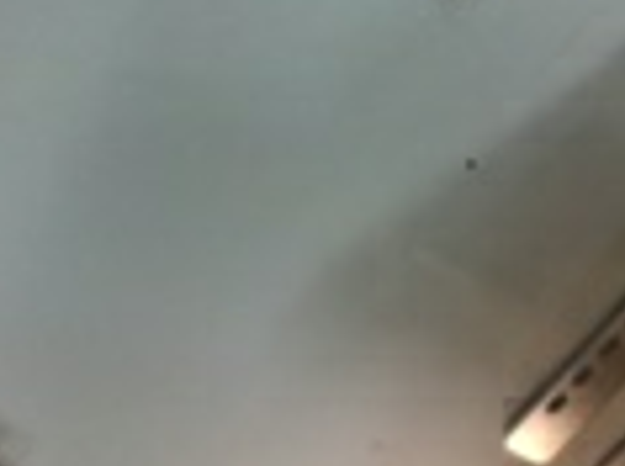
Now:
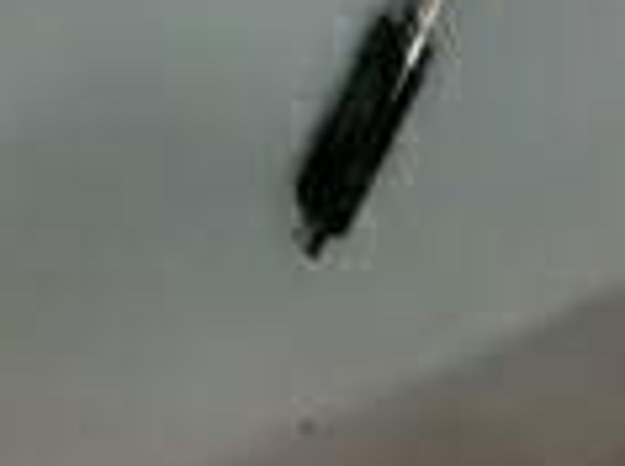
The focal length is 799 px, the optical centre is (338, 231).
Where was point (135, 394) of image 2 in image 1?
[328, 162]
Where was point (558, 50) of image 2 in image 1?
out of view
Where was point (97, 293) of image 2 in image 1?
[289, 75]
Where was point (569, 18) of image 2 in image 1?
out of view
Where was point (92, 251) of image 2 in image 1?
[280, 37]
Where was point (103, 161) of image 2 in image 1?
out of view
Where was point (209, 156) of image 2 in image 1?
out of view
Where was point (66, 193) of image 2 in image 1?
out of view
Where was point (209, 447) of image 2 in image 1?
[393, 199]
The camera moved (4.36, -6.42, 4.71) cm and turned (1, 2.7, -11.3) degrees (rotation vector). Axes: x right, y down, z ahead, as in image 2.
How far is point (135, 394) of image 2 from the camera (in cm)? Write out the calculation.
Same point in image 1: (328, 162)
Lens distortion: small
Corrected for the turn = (328, 162) rotated by (-1, -2.7, 11.3) degrees = (303, 172)
Disparity in y = 172 - 394 = -222 px
Pixels from centre = 172 - 231 = -59 px
Depth = (focal length * move down - pixels from centre * move ahead) / disparity = (799 * (-6.42) - (-59) * 4.71) / (-222) = (-5129.58 - (-277.89)) / (-222) = -4851.69 / (-222) = 21.9 cm
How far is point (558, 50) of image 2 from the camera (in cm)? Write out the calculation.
Same point in image 1: out of view, so can't triangulate
Depth ≈ 17.6 cm
